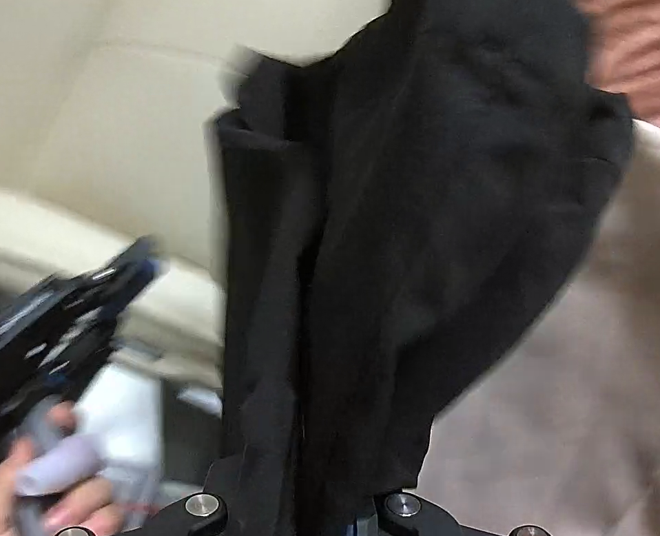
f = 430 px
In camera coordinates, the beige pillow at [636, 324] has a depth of 16.1 cm.
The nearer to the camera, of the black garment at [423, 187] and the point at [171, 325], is the black garment at [423, 187].
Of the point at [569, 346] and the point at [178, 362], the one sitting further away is the point at [178, 362].
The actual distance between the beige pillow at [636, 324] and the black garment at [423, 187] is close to 14.9 cm.
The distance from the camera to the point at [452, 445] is 23.2 cm.
